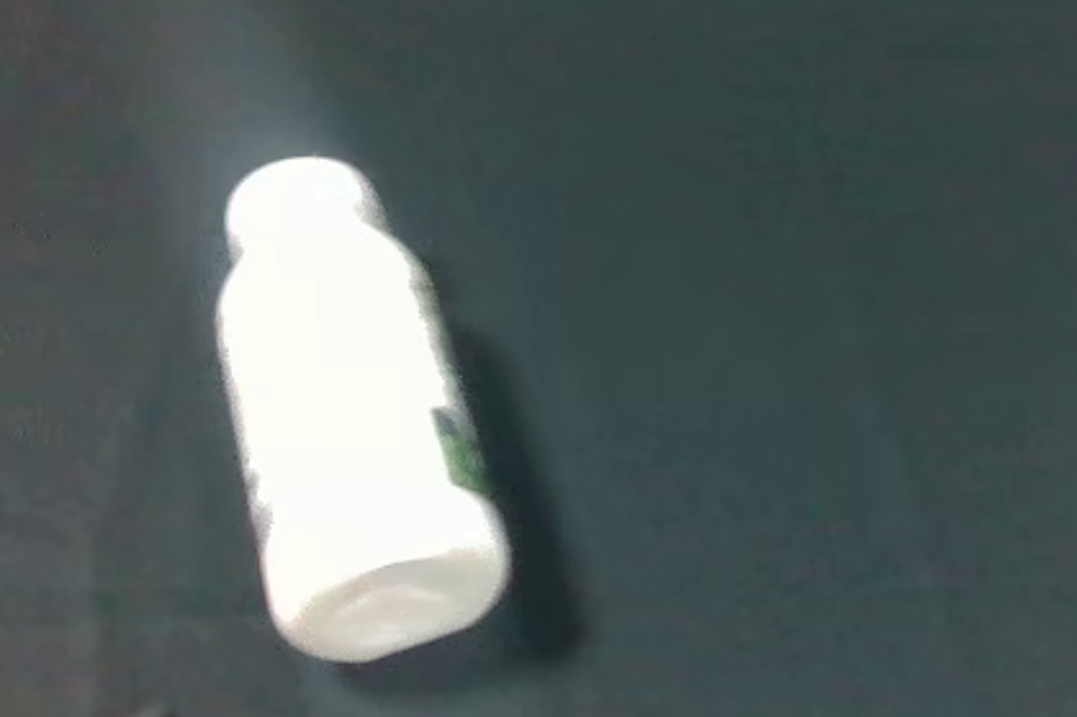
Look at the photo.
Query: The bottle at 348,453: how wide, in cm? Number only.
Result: 5.9
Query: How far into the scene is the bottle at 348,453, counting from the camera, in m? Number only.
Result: 0.395
